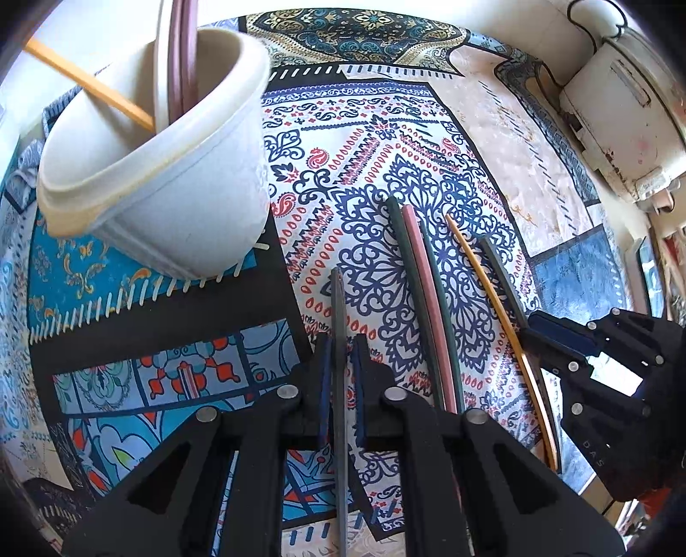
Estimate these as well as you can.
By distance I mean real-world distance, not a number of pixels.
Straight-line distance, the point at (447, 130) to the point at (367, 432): 22.4 cm.
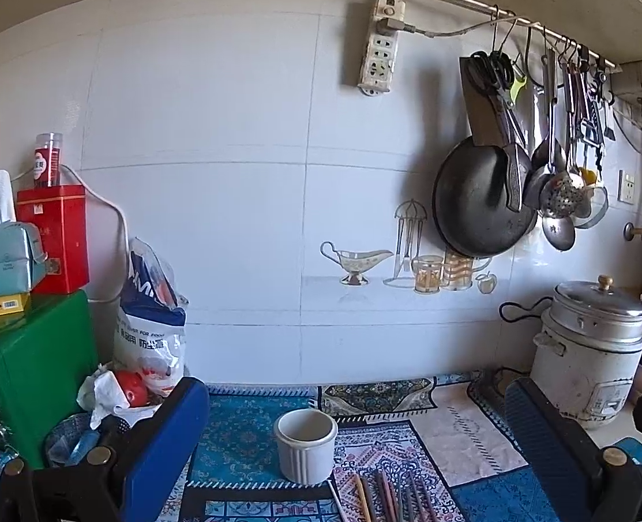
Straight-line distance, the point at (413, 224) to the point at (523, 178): 23.1 cm.
